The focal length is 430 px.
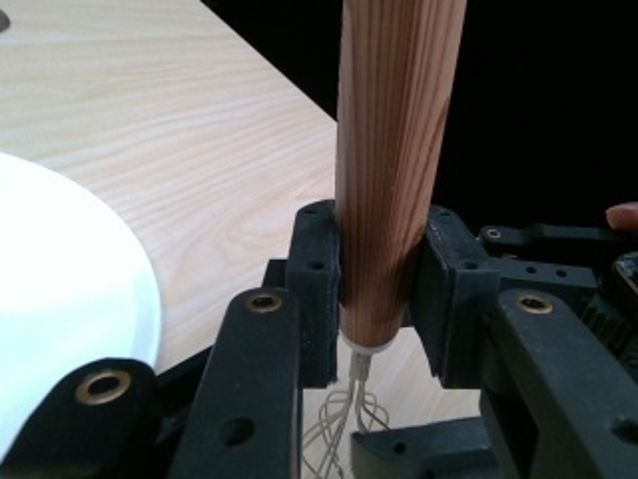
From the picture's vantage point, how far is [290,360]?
0.202 ft

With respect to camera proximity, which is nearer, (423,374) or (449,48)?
(449,48)

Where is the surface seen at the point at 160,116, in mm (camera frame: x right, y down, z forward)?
(-127, -99, 354)

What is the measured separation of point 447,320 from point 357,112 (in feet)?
0.138

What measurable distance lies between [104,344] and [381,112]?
19.4cm

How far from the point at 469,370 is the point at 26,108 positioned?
1.083ft

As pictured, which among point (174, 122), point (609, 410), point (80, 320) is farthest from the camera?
point (174, 122)

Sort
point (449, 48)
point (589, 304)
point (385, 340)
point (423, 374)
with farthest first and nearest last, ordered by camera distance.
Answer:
point (423, 374), point (589, 304), point (385, 340), point (449, 48)

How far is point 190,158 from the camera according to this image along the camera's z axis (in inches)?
13.32

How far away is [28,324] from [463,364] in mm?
204

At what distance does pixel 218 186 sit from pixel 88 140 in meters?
0.091

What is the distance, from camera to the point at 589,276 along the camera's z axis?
14.2cm

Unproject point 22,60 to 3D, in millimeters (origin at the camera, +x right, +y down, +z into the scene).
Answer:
(-216, -131, 325)

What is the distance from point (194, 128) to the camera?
0.364 meters

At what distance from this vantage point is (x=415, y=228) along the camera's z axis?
0.090 metres

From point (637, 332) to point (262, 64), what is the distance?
17.93 inches

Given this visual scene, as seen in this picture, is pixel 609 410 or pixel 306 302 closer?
pixel 609 410

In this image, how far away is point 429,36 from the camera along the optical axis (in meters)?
0.068

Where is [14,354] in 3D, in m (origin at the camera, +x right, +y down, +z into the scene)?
(-0.133, 0.050, 0.195)

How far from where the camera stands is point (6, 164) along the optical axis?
251 mm

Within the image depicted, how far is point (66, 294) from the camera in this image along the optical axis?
0.727ft

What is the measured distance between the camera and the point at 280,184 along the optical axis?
0.367 metres
